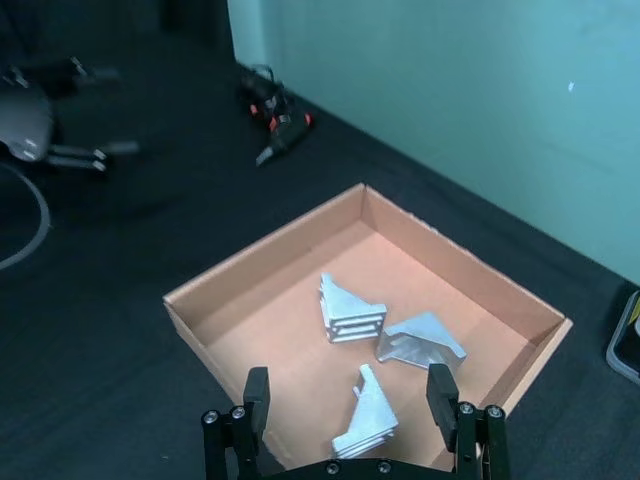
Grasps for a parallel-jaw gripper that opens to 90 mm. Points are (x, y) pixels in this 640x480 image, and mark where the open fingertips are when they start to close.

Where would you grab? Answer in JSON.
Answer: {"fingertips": [[244, 114], [313, 111]]}

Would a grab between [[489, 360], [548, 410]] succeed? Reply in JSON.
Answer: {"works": true}

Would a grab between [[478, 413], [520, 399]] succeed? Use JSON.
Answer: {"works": false, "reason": "finger_hits_object"}

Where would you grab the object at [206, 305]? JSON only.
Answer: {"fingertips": [[480, 386], [520, 427]]}

